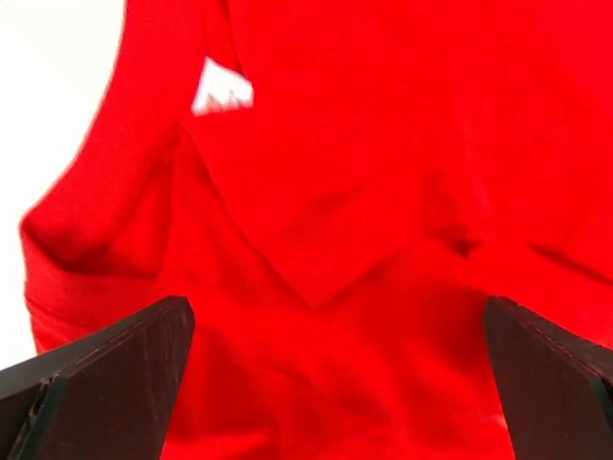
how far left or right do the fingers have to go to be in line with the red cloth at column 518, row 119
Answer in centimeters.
Something like 5.5 centimeters to the right.
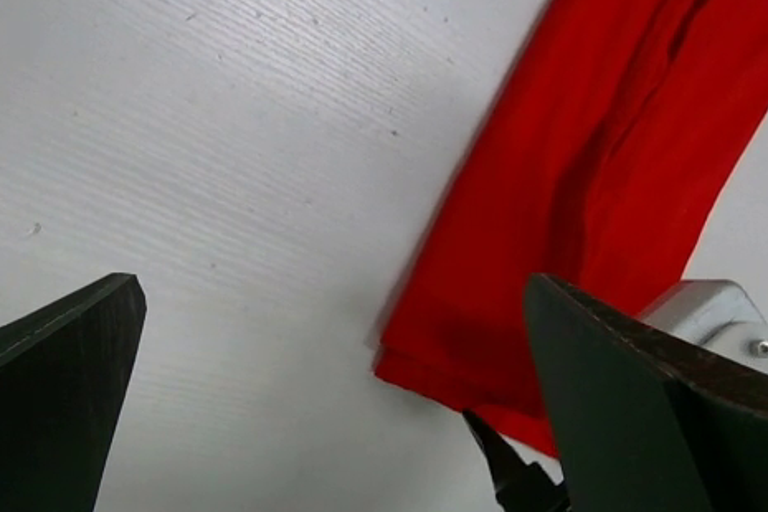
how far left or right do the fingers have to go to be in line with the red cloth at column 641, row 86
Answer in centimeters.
Something like 18.2 centimeters to the right.
